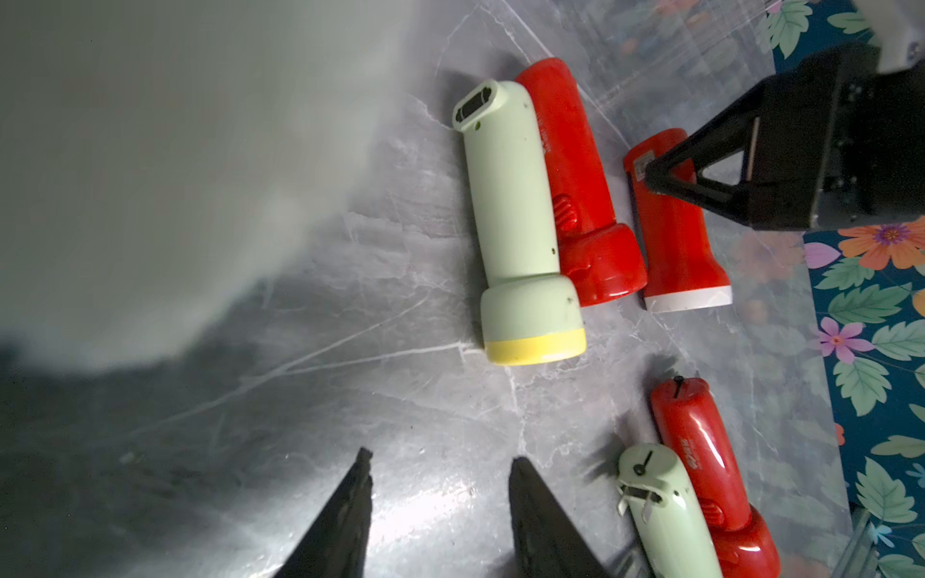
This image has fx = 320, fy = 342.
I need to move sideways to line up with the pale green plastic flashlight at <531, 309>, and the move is 35 millimeters to the right.
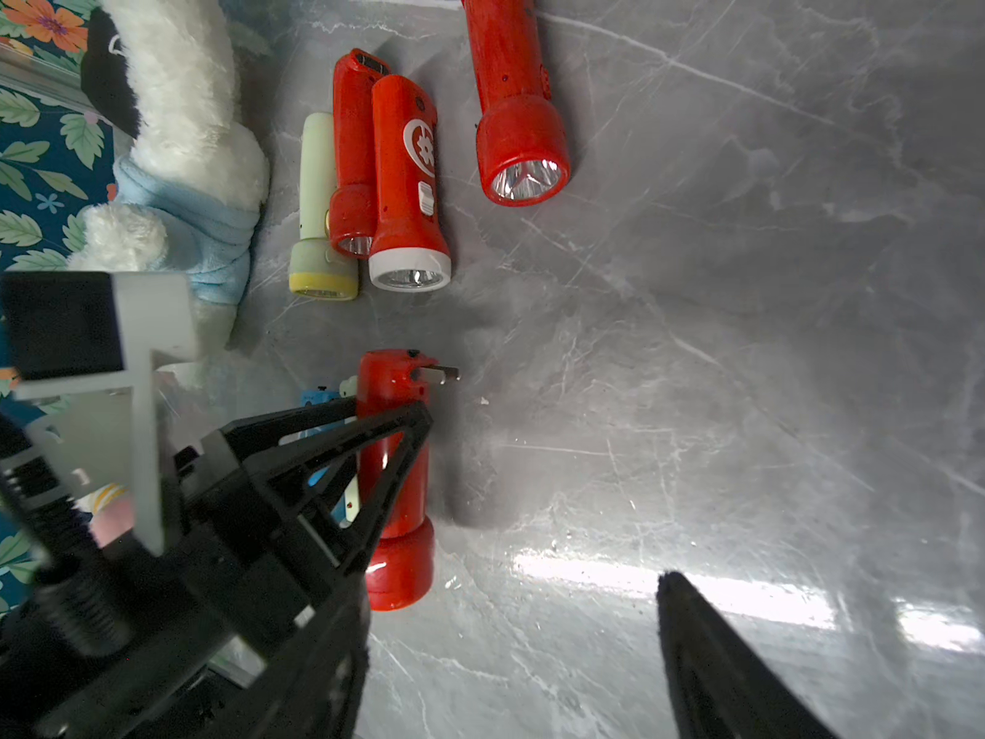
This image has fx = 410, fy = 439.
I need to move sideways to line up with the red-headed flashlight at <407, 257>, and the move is 55 millimeters to the left.
